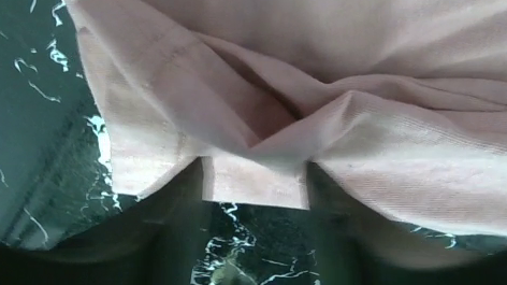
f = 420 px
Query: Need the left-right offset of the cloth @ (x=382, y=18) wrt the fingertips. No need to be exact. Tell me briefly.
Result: 4 centimeters to the right.
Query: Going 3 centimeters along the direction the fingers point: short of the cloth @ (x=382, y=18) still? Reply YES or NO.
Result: NO.
